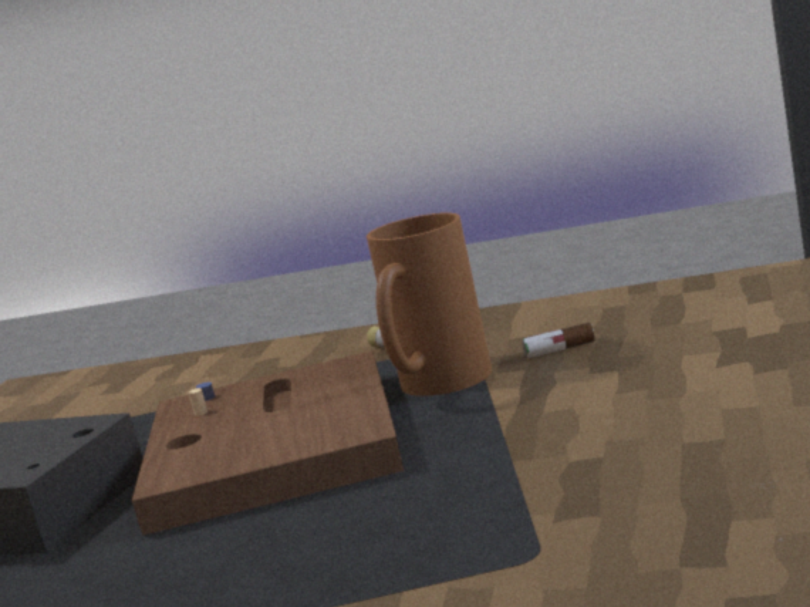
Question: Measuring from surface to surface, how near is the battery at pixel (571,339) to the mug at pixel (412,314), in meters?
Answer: 0.026 metres

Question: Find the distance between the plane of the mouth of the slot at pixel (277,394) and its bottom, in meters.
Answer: 0.010 metres

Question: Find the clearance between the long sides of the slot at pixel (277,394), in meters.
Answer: 0.019 metres

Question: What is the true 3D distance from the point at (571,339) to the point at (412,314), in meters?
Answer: 0.121 metres

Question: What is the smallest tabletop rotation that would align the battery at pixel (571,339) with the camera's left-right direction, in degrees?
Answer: 8°

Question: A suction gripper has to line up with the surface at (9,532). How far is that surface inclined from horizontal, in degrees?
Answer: 90°

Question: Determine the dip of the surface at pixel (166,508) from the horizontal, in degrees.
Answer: 90°

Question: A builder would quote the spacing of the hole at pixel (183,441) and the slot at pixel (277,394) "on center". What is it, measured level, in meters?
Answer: 0.079 metres

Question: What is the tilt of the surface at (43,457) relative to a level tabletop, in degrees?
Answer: 1°

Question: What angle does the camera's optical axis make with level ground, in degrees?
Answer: 15°

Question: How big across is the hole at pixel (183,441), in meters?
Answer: 0.024 metres

